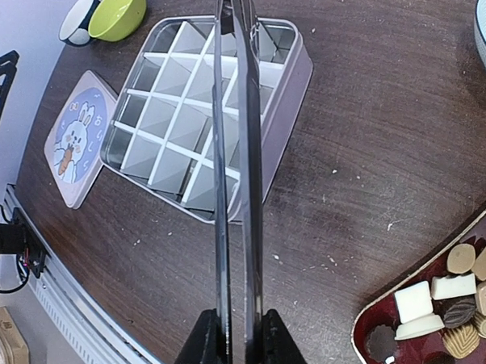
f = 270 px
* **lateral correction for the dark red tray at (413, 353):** right
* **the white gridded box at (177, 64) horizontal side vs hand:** left
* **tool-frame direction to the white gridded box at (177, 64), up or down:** up
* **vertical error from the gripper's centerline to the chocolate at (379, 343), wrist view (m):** down: 0.097
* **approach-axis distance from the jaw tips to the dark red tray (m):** 0.025
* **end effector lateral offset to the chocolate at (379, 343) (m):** right: 0.108
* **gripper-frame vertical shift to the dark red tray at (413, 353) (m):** down: 0.115
